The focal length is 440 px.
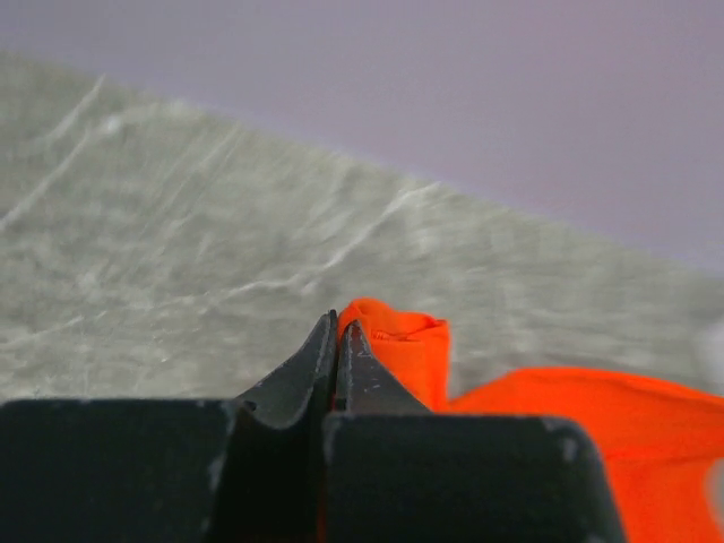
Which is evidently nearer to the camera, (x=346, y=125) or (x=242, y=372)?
(x=242, y=372)

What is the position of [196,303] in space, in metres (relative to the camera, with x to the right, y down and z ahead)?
(-0.129, 0.023, 0.347)

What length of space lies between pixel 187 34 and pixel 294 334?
0.258 metres

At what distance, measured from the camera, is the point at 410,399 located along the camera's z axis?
3.21 inches

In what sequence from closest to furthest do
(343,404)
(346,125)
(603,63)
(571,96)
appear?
(343,404) → (603,63) → (571,96) → (346,125)

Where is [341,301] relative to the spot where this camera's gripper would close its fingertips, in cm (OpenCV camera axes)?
(-1.1, 0.7, 24.9)

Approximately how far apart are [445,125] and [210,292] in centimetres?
26.5

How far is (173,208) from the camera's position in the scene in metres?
0.368

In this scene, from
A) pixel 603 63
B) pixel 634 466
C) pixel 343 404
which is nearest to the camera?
pixel 343 404

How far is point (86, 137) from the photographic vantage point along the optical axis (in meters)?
0.360

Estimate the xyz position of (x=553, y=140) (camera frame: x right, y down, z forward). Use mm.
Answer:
(190, -131, 433)

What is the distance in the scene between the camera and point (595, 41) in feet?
1.098

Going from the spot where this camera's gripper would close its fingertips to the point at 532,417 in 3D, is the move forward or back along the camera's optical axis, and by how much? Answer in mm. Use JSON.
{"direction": "back", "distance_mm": 116}

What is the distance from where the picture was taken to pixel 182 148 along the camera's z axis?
0.390 metres

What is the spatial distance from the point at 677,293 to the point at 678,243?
0.228 ft

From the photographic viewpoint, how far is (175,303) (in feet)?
1.119

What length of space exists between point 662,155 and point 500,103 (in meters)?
0.187

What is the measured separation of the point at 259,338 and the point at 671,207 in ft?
1.629

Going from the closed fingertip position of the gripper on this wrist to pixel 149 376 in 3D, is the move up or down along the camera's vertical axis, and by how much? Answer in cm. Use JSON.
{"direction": "down", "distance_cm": 5.6}

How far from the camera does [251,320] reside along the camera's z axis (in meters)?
0.360

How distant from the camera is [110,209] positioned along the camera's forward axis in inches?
13.64

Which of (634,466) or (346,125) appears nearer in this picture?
(634,466)

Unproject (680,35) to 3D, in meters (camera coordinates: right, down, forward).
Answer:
(0.238, -0.178, 0.327)

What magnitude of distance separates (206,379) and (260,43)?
269mm

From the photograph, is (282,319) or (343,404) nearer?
(343,404)

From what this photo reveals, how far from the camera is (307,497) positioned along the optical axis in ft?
0.202

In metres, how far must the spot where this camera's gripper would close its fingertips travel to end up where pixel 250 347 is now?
0.222
